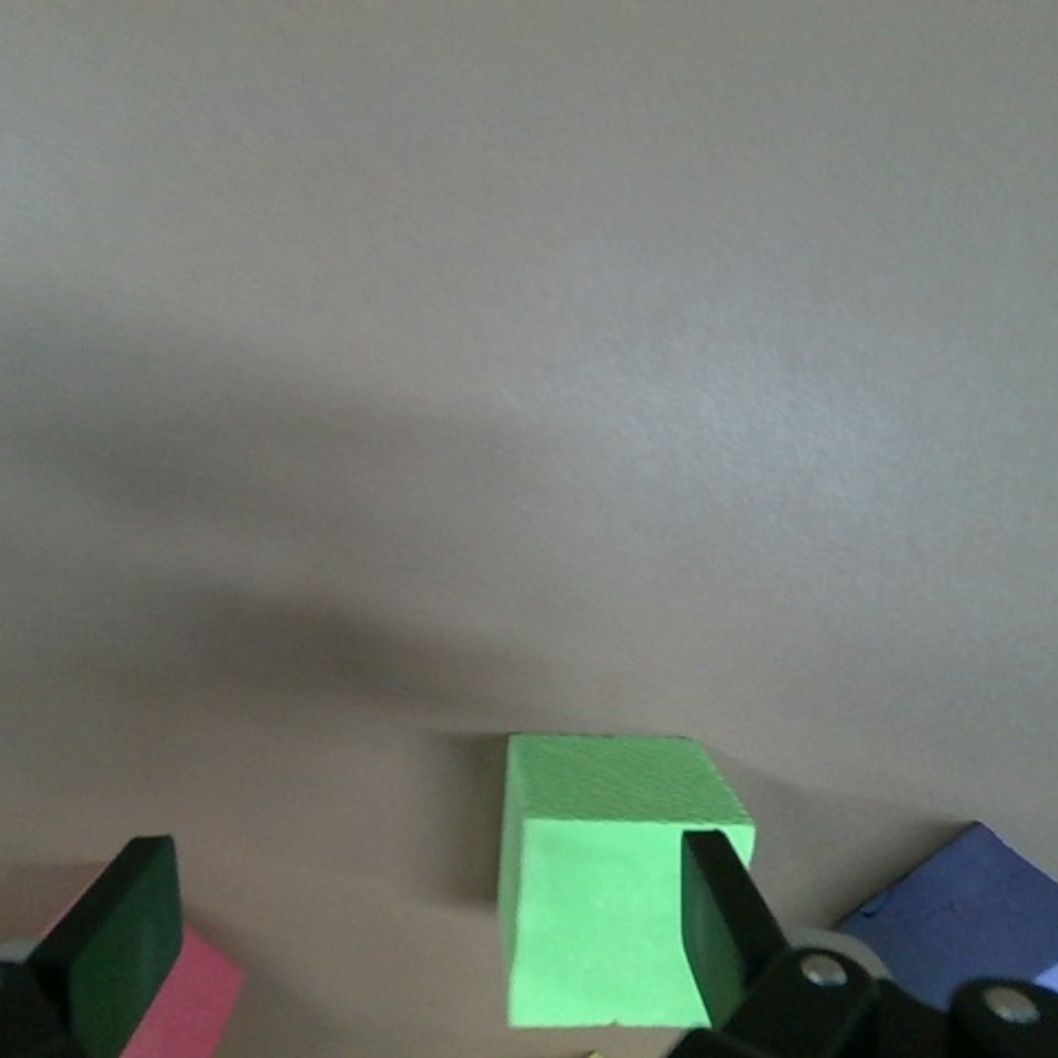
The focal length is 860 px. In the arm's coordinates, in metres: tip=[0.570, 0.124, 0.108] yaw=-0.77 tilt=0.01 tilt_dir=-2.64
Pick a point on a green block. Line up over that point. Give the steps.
Green block: at (598, 814)
Going straight down, the gripper lands at: (451, 676)
Error right in the image ≈ 0.041 m
Error up in the image ≈ -0.022 m
Image right, in the arm's axes = (cos(yaw), sin(yaw)) = (cos(-0.77), sin(-0.77)) = (0.718, -0.696)
Image up, in the arm's axes = (-sin(yaw), cos(yaw)) = (0.696, 0.718)
Move = error right · image right + error up · image up = 0.041 · (0.718, -0.696) + (-0.022) · (0.696, 0.718) = (0.014, -0.044) m
New position = tip + move = (0.570, 0.124) + (0.014, -0.044) = (0.584, 0.080) m
Distance to move = √(0.014² + (-0.044)²) = 0.046 m
Already lined up (within 0.02 m)? 0.046 ≥ 0.02, so no
